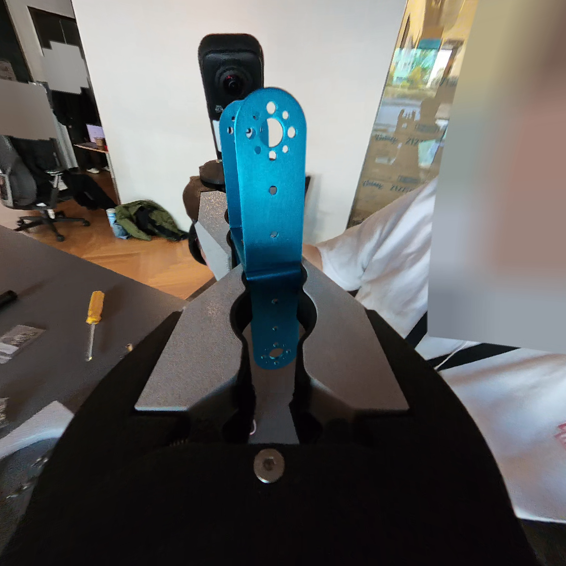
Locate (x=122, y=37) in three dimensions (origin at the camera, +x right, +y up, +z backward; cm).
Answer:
(-138.3, 211.7, -223.0)

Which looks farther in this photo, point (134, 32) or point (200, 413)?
point (134, 32)

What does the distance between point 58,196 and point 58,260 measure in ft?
10.900

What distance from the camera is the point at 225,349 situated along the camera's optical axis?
0.079 metres

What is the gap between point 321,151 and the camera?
212.5cm

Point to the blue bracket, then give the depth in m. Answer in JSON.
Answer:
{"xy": [269, 207], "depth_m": 0.100}

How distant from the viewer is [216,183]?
208 mm

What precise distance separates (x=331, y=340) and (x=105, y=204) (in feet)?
13.421

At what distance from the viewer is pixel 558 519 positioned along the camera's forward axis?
218 mm

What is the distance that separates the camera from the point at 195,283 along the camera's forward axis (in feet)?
7.899

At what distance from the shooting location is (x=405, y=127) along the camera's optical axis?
193.0 centimetres

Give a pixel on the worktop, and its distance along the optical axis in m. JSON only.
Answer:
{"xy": [33, 291], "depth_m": 0.430}

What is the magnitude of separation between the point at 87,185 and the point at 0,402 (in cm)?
358.4

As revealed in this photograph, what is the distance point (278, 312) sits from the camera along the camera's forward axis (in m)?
0.126

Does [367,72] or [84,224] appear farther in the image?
[84,224]

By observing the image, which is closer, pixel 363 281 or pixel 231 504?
pixel 231 504

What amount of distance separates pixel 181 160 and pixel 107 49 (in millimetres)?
1089

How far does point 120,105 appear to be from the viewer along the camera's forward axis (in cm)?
257.5

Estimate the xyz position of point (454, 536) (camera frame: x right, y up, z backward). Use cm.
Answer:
(2.7, -4.0, -4.2)
